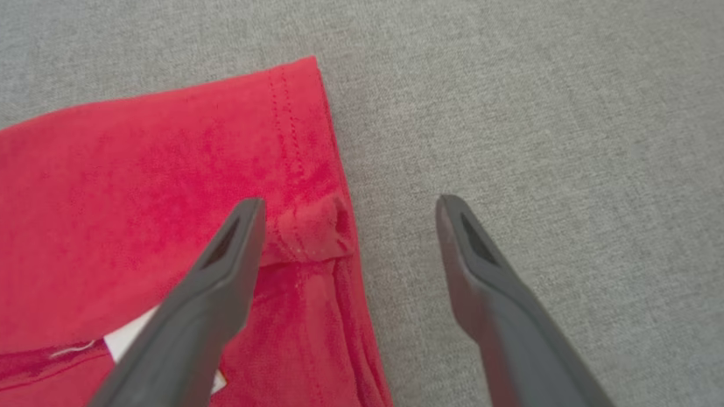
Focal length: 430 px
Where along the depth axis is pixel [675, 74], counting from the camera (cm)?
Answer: Close to 17.3cm.
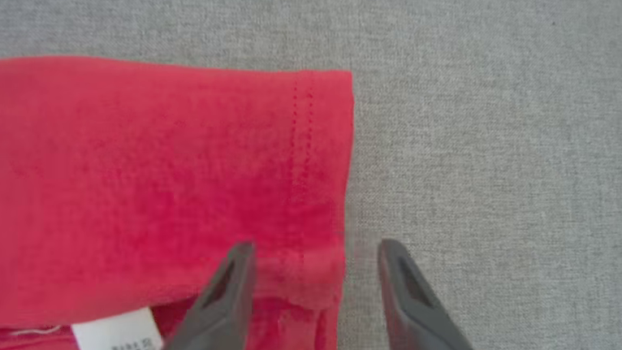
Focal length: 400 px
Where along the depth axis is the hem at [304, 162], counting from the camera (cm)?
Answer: Close to 13.3cm.
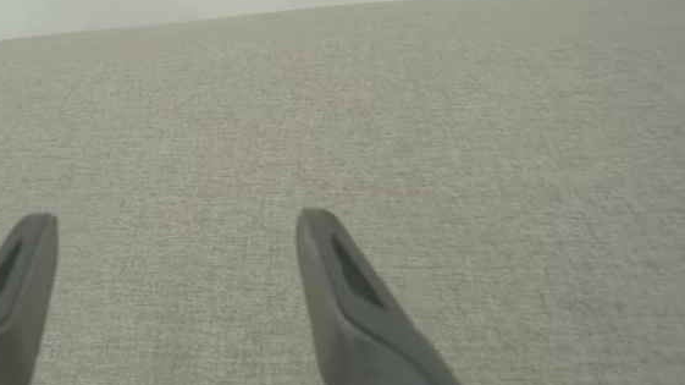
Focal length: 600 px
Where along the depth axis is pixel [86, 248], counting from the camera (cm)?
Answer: Close to 21.6cm.
